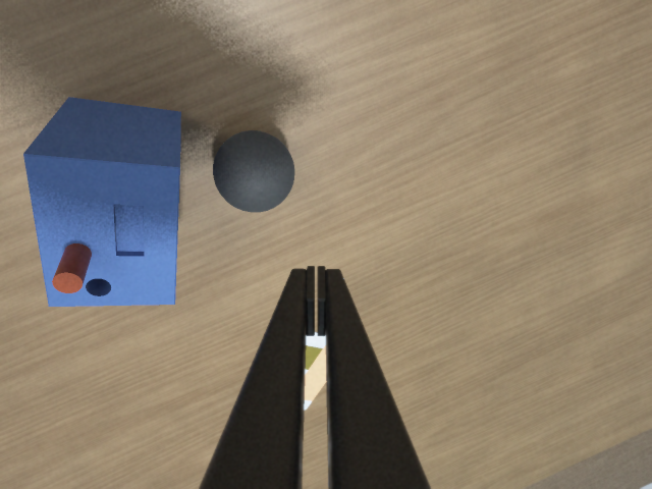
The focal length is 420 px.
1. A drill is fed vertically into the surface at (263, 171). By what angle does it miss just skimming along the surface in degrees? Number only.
65
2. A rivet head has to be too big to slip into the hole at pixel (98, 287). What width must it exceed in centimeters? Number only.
1
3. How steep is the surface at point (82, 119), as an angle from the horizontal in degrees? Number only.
90
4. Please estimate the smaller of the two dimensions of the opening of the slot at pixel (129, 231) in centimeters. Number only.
1
